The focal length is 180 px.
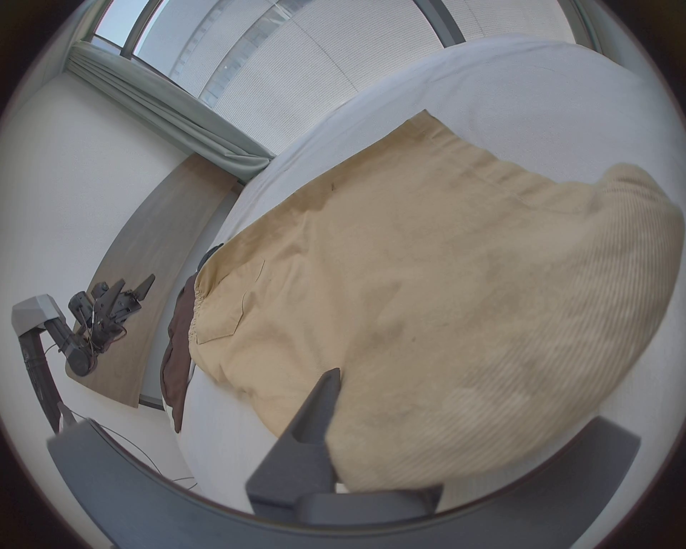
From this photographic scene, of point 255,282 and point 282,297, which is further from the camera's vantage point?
point 255,282

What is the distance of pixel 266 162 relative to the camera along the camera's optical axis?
1038 millimetres

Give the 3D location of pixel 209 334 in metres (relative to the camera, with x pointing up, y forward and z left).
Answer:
(-0.089, 0.238, 0.201)

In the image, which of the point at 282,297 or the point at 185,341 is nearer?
the point at 282,297

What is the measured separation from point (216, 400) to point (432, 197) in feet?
1.171

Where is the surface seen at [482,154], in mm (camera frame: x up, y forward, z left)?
(106, 120, -124)

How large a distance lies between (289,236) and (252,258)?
3.42 inches

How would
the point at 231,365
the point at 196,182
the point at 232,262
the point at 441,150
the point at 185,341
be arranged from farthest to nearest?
1. the point at 196,182
2. the point at 185,341
3. the point at 232,262
4. the point at 231,365
5. the point at 441,150

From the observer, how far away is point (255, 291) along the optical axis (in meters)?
0.220

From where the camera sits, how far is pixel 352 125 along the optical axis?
36.3 centimetres

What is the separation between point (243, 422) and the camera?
151 mm

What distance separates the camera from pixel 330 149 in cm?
35.7

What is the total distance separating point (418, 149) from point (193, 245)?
3.722 ft

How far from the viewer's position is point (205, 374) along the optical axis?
0.264m

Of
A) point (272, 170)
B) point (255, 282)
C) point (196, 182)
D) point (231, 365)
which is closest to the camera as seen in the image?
point (231, 365)

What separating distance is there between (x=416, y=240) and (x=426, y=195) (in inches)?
1.83

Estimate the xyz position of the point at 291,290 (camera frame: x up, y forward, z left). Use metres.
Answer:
(-0.015, 0.188, 0.051)

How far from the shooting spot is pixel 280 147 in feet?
3.518

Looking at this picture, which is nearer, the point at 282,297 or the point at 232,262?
the point at 282,297

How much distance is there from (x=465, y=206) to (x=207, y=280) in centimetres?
39.1

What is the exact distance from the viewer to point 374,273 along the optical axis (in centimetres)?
14.0

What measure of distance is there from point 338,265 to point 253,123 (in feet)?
4.406

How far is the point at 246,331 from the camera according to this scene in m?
0.192
